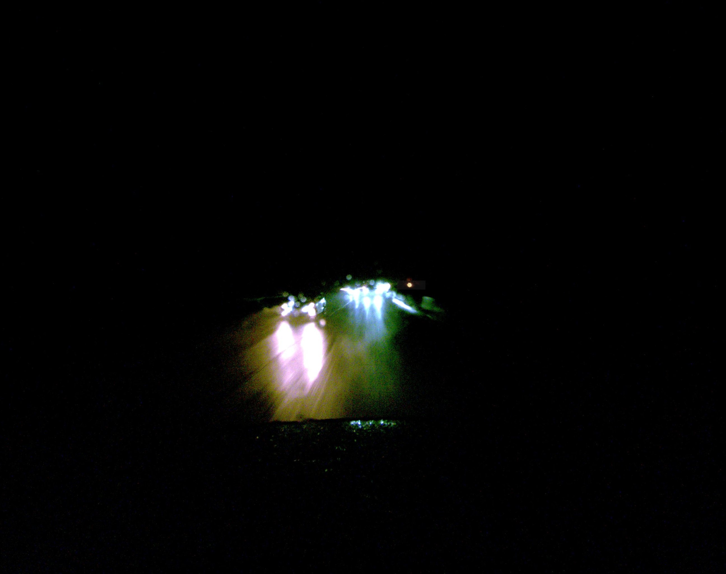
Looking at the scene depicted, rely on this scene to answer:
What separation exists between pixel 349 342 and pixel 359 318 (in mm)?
5600

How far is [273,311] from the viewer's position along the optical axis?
62.4 ft

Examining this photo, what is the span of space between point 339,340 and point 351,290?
42.6 meters

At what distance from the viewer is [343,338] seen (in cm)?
838

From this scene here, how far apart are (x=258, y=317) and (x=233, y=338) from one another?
6.53 meters

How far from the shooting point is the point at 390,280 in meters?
4.28

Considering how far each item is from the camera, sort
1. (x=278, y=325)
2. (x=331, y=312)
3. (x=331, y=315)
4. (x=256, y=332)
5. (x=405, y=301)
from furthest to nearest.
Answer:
1. (x=405, y=301)
2. (x=331, y=312)
3. (x=331, y=315)
4. (x=278, y=325)
5. (x=256, y=332)

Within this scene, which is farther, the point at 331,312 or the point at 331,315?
the point at 331,312

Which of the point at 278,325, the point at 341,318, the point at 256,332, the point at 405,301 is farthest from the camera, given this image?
the point at 405,301

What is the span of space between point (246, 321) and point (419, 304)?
9810 millimetres

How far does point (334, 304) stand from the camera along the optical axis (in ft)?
81.8

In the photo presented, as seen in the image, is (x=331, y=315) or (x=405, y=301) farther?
(x=405, y=301)

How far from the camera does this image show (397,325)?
34.6 feet

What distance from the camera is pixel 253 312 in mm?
18686

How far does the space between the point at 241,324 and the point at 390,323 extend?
296 inches

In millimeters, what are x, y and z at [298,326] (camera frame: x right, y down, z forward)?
(-3046, 1708, 11733)

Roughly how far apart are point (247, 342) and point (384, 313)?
29.4 feet

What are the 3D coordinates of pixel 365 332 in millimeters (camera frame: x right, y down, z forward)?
(35, 1537, 9273)

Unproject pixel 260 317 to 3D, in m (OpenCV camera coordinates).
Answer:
(-6.26, 1.66, 15.37)

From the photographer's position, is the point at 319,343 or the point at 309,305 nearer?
the point at 319,343

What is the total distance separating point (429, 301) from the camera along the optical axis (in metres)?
12.7

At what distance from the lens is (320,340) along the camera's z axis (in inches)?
327

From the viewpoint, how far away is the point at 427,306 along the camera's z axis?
42.8 ft
